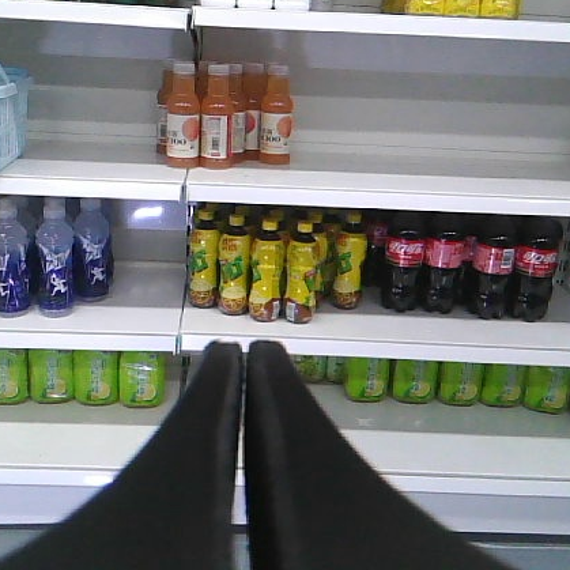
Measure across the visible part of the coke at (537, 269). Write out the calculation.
Real span: about 7.9 cm
Endpoints: (514, 265), (554, 272)
Apparent span = sqrt((554 - 514)^2 + (272 - 265)^2) = 41 px
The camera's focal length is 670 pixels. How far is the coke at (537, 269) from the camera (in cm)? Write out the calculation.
Distance from the camera = focal length * real span / apparent span = 670 * 7.9 / 41 = 129.1 cm
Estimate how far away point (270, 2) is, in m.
1.18
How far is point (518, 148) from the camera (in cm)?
152.9
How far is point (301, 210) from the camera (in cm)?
132.8
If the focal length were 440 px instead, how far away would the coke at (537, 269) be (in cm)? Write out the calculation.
Distance from the camera = focal length * real span / apparent span = 440 * 7.9 / 41 = 84.8 cm
